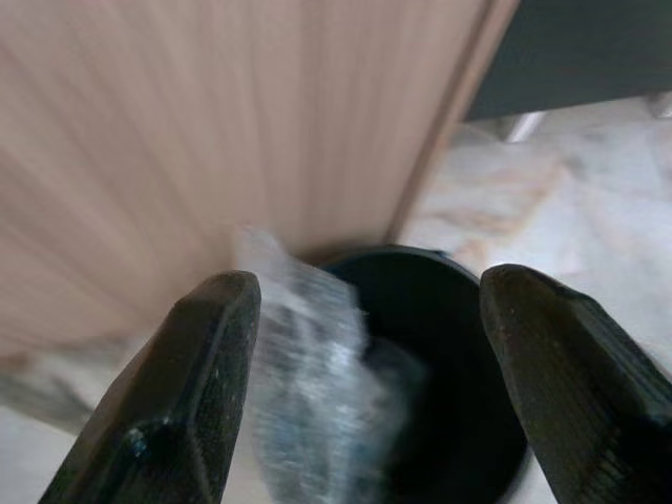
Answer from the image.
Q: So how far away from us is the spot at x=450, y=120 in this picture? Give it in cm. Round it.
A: 36 cm
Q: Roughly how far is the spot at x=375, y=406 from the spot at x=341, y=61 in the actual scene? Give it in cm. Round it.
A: 47 cm
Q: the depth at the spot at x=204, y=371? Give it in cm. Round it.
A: 6 cm
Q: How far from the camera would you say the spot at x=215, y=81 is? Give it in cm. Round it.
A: 24 cm
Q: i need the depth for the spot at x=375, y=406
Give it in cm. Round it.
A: 59 cm
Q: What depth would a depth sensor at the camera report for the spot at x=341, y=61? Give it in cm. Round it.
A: 26 cm
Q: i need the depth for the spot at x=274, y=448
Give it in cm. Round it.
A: 37 cm
